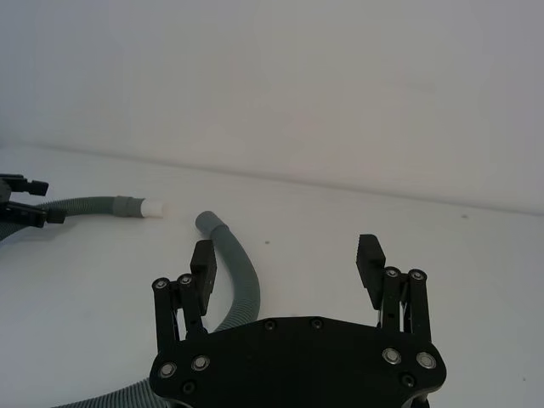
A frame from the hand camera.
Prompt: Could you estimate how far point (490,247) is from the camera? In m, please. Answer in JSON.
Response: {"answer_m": 0.367}

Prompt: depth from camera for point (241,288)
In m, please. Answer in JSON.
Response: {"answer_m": 0.304}

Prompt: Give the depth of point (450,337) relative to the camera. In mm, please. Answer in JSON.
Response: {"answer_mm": 279}

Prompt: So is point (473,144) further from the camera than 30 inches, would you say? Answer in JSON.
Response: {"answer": false}

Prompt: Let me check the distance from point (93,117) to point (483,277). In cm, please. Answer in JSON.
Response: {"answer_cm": 61.7}

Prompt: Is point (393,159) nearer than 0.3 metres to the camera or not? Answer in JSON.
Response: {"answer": false}

